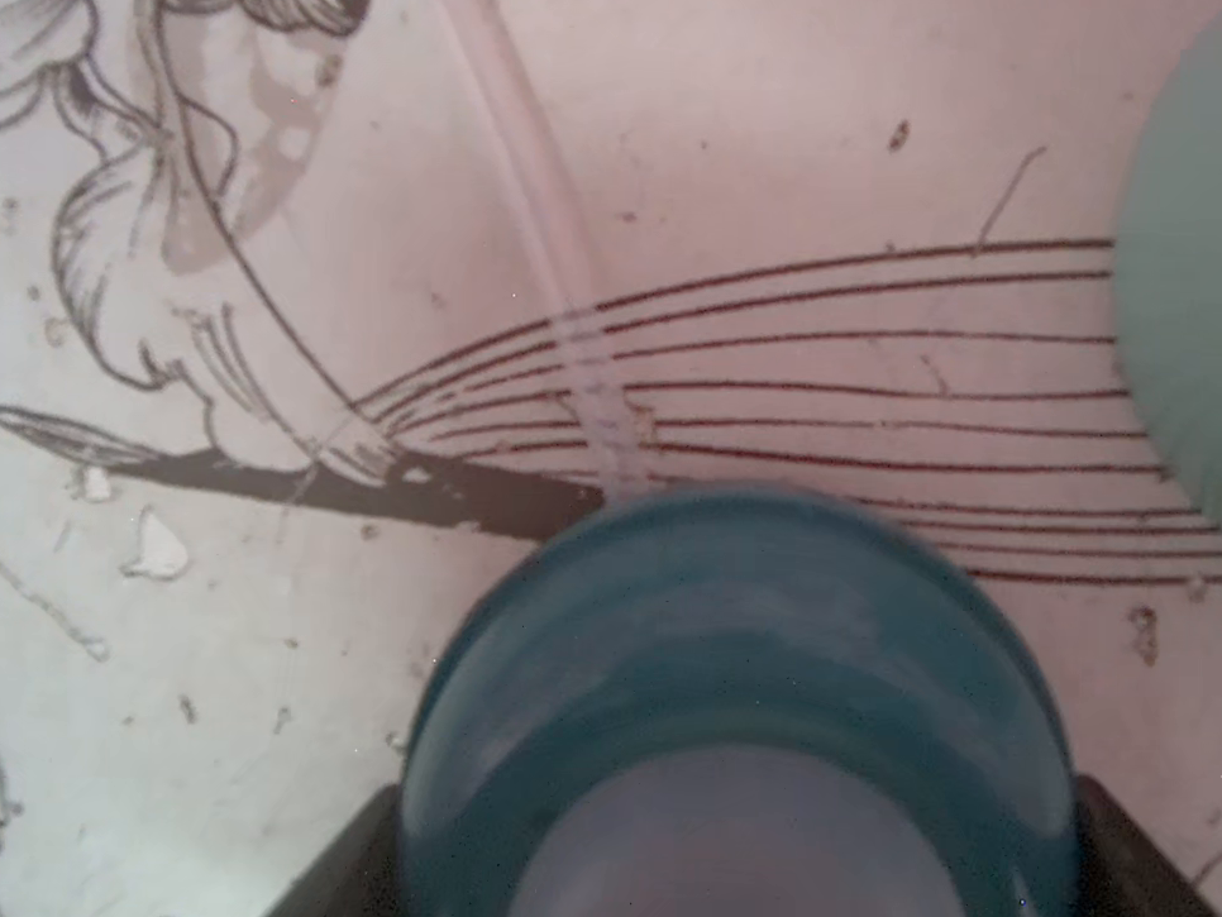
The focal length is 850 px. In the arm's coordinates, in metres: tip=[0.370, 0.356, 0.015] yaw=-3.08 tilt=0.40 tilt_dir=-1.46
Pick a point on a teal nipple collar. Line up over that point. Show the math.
Teal nipple collar: pixel (726, 654)
Spot straight below the gripper: (739, 816)
Error right in the picture ~ -0.001 m
Error up in the picture ~ 0.029 m
Picture right, in the arm's axes = (cos(yaw), sin(yaw)) = (cos(-3.08), sin(-3.08)) = (-0.998, -0.062)
Picture up, in the arm's axes = (-sin(yaw), cos(yaw)) = (0.062, -0.998)
Move = error right * picture right + error up * picture up = -0.001 * (-0.998, -0.062) + 0.029 * (0.062, -0.998) = (0.003, -0.029) m
Goal = tip + move = (0.370, 0.356) + (0.003, -0.029) = (0.373, 0.327) m
Length of the move = sqrt(0.003**2 + (-0.029)**2) = 0.029 m
Lined up before the move (within 0.02 m)? 0.029 >= 0.02, so no
